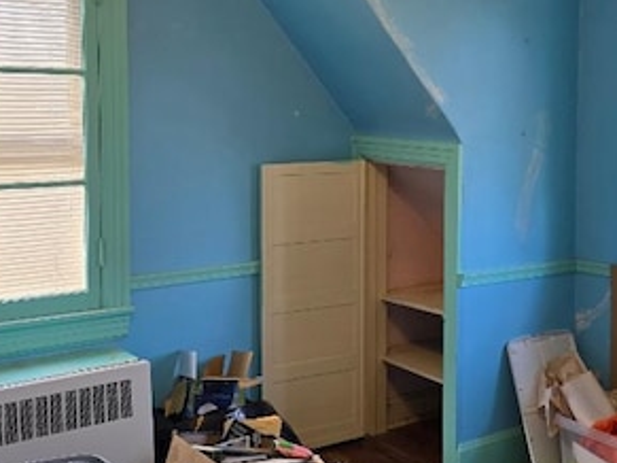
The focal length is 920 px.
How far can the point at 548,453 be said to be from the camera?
3785 mm

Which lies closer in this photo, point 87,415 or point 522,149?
point 87,415

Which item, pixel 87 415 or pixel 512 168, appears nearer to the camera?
pixel 87 415

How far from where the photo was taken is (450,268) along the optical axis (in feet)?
12.1

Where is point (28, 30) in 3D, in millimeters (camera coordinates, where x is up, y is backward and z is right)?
(691, -3173, -961)

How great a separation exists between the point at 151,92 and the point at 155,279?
2.32 ft

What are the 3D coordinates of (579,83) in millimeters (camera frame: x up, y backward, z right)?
(643, -3945, 1184)

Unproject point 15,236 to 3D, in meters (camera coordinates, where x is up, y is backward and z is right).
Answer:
(-0.02, -3.23, -1.01)

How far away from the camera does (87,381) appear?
123 inches

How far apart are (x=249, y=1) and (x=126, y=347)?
1.43m

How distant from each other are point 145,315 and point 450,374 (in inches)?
48.7

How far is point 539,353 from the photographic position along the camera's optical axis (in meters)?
3.92

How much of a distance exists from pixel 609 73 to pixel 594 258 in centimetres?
80

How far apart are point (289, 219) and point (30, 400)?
1300 mm

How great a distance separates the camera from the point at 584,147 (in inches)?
156

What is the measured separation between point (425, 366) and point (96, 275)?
153 cm

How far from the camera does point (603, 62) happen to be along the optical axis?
3854 millimetres

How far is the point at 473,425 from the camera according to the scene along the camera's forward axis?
3.77 metres

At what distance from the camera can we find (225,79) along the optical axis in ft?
11.9

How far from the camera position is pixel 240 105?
12.1ft
